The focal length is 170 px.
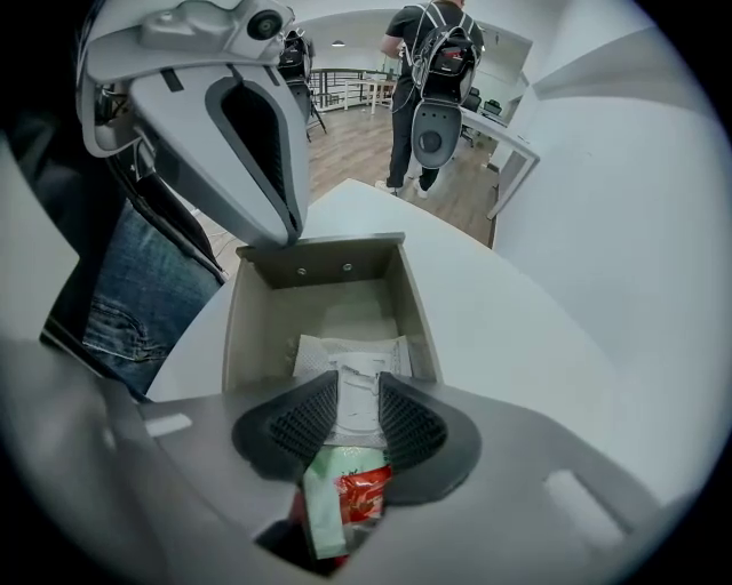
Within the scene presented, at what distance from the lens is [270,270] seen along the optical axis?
0.116m

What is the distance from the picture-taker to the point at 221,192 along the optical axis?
1.97 inches

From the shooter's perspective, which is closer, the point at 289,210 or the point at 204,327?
the point at 289,210

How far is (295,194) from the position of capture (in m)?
0.084

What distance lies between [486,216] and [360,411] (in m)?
1.944

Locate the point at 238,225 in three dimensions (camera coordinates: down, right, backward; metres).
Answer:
(-0.028, -0.056, -0.066)

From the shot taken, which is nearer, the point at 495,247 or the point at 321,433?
the point at 321,433

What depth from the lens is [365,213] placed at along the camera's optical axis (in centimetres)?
19.5

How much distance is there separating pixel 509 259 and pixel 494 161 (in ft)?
7.943

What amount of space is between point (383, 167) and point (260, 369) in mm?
2081

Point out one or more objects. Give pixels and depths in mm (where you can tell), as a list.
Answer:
- backpack (432,69)
- packet (355,496)
- open grey-brown box (241,333): 87 mm

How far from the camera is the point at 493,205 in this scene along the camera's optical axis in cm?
151.1

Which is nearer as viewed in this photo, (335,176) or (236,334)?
(236,334)

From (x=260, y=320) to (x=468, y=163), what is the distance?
10.010 feet

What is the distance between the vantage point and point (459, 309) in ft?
0.494

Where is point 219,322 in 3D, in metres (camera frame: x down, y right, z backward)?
(0.031, -0.127, -0.126)

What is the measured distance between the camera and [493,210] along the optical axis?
1.323 meters

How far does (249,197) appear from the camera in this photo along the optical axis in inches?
2.42
